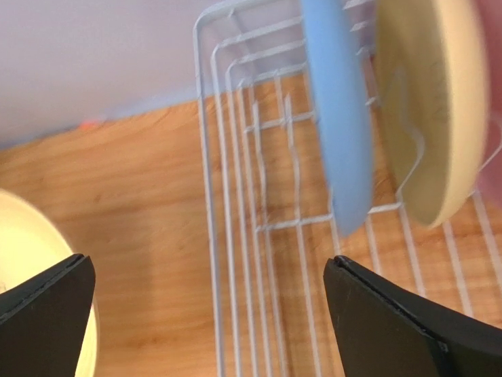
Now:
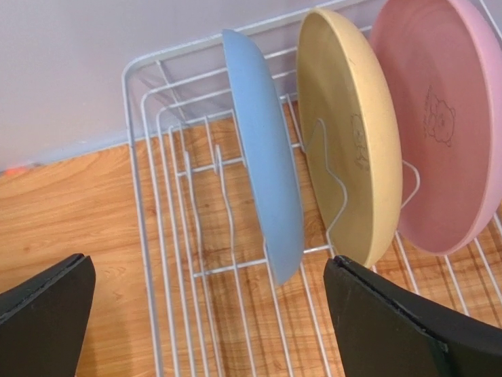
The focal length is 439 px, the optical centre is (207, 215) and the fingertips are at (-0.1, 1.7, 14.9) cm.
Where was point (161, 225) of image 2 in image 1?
[227, 179]
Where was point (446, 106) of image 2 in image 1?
out of view
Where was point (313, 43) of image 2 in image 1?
out of view
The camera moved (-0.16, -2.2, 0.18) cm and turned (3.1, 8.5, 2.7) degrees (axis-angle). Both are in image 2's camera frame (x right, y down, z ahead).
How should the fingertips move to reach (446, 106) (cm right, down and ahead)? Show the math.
Same point in image 1: out of view, so can't triangulate
Estimated depth: about 30.6 cm
Right of the camera = (x - centre x) * depth / focal length = (446 - 207) * 30.6 / 439 = 16.7 cm
Down from the camera = (y - centre y) * depth / focal length = (106 - 215) * 30.6 / 439 = -7.6 cm
From the fingertips = (right, down, depth) - fingertips = (16.7, -7.6, 30.6) - (-0.1, 1.7, 14.9) = (16.8, -9.3, 15.7) cm
Between the fingers? no
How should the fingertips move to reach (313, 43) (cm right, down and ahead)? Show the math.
Same point in image 1: out of view, so can't triangulate
Estimated depth: about 34.1 cm
Right of the camera = (x - centre x) * depth / focal length = (313 - 207) * 34.1 / 439 = 8.2 cm
Down from the camera = (y - centre y) * depth / focal length = (43 - 215) * 34.1 / 439 = -13.4 cm
From the fingertips = (right, down, depth) - fingertips = (8.2, -13.4, 34.1) - (-0.1, 1.7, 14.9) = (8.3, -15.1, 19.2) cm
Between the fingers? no
